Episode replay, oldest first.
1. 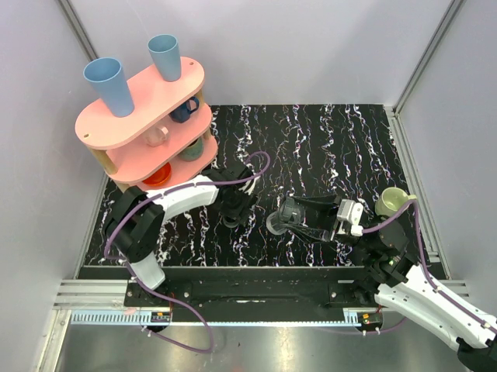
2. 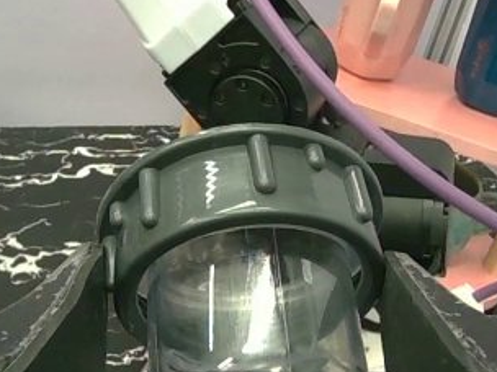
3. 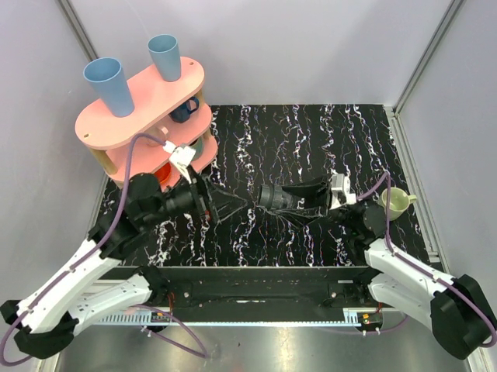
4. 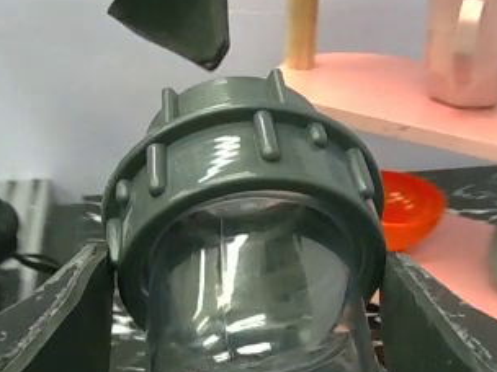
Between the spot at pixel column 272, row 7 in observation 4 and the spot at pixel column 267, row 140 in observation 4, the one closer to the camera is the spot at pixel column 267, row 140 in observation 4.
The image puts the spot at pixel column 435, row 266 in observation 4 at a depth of 62.0 centimeters.
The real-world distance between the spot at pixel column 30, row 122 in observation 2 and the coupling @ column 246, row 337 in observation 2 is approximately 76.3 centimeters.
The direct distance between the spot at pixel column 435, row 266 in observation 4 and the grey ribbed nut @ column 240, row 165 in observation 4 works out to 53.7 centimeters.
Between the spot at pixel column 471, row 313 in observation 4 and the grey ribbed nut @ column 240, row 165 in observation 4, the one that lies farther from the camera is the grey ribbed nut @ column 240, row 165 in observation 4.
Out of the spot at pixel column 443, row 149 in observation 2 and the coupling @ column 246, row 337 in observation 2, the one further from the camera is the spot at pixel column 443, row 149 in observation 2.
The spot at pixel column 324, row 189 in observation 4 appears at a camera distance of 12.4 centimeters.
